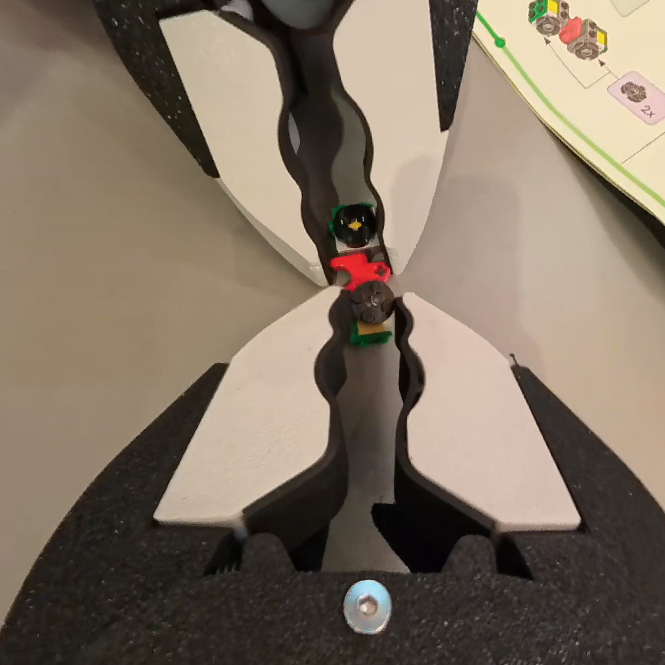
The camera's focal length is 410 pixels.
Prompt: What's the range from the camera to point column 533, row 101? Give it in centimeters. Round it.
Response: 17 centimeters

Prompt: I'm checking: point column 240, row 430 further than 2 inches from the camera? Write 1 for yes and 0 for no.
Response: 1

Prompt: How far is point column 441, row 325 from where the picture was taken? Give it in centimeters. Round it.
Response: 11 centimeters

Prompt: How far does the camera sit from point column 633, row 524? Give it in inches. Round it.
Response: 2 inches

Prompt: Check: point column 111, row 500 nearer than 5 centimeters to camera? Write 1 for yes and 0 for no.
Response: 0

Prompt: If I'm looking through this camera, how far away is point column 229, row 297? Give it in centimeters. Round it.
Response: 17 centimeters

